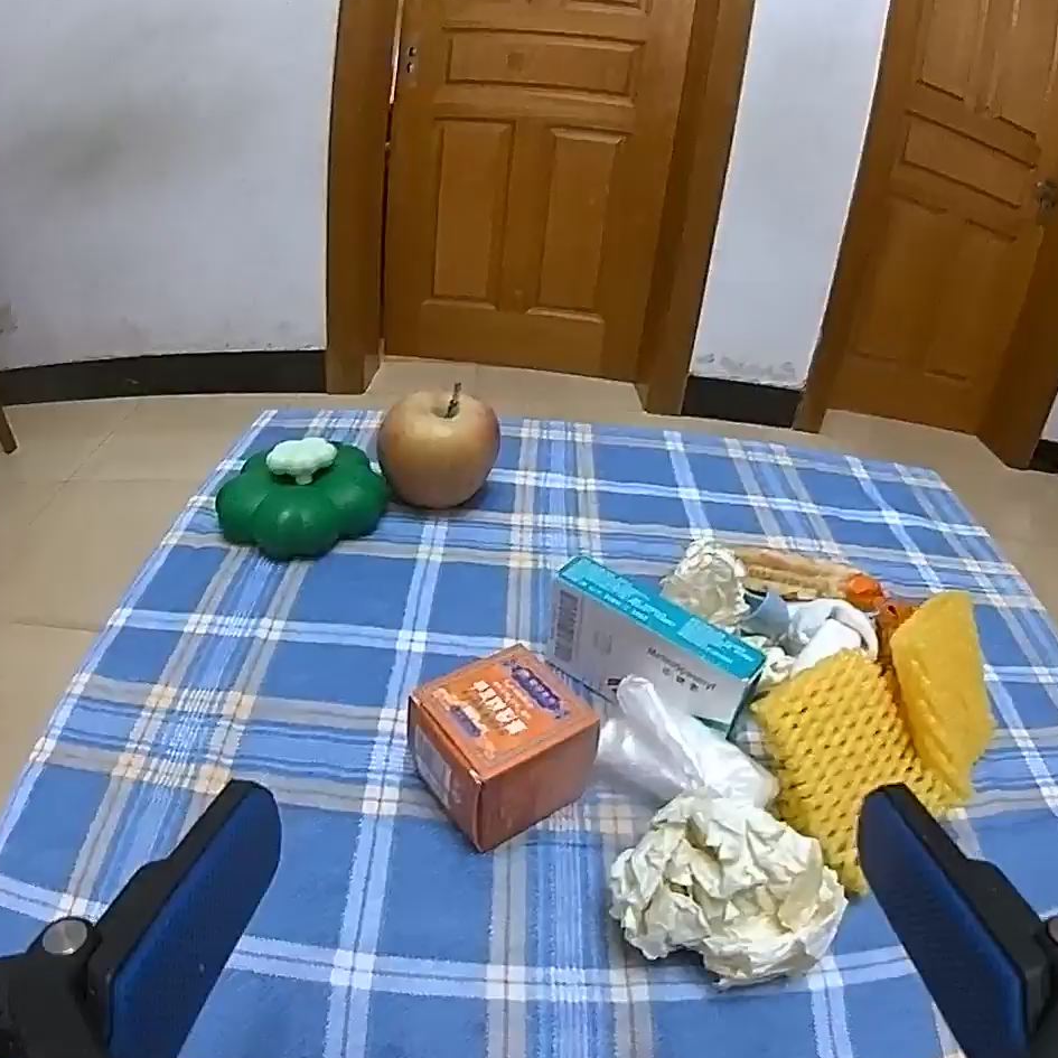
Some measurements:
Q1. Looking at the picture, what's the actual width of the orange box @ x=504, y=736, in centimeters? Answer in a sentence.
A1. A gripper closing on the orange box @ x=504, y=736 needs an opening of about 5.9 centimeters.

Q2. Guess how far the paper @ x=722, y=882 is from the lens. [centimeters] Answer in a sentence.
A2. The paper @ x=722, y=882 is at a depth of 17.7 centimeters.

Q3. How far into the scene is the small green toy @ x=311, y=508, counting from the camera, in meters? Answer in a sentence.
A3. The estimated depth of the small green toy @ x=311, y=508 from the camera is 0.335 meters.

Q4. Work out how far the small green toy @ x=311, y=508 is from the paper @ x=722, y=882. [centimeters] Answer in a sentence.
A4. The segment joining the small green toy @ x=311, y=508 and the paper @ x=722, y=882 has a length of 26.7 centimeters.

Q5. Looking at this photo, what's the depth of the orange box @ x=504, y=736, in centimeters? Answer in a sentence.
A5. The camera sees the orange box @ x=504, y=736 at a depth of 21.2 centimeters.

